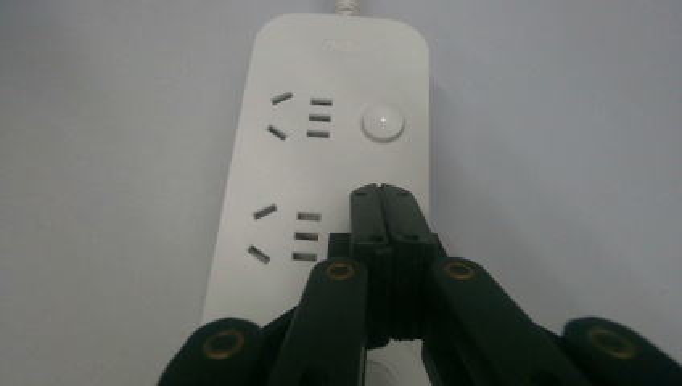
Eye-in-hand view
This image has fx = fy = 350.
Q: does the spot at x=275, y=58 exceed 0.2 metres in distance from the camera
(yes/no)
A: no
Q: The spot at x=161, y=66 or the spot at x=234, y=288, farther from camera?
A: the spot at x=161, y=66
Q: Does this frame include the round switch? (yes/no)
A: yes
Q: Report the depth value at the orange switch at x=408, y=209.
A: not in frame
